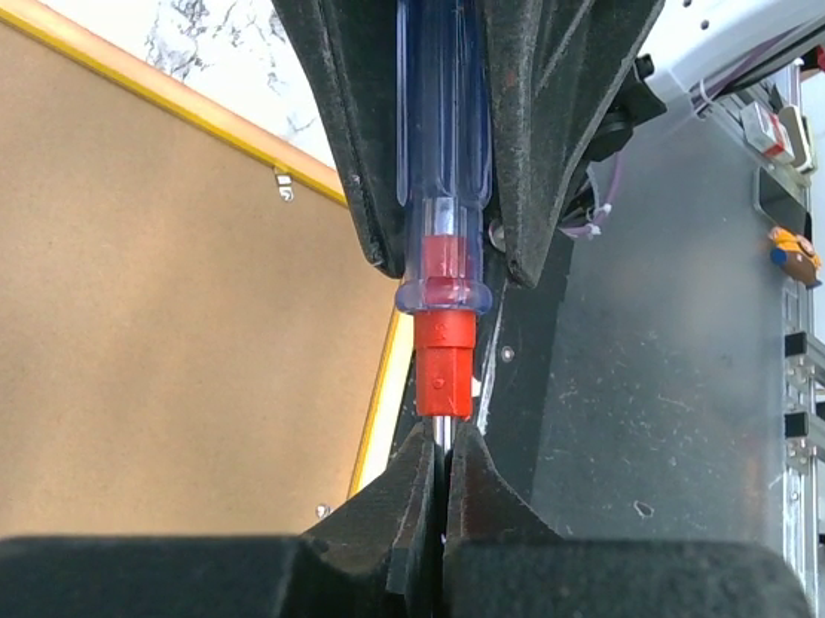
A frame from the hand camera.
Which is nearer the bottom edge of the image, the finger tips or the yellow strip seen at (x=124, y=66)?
the finger tips
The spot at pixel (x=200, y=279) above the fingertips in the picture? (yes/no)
yes
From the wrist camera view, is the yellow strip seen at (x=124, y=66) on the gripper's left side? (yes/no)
yes
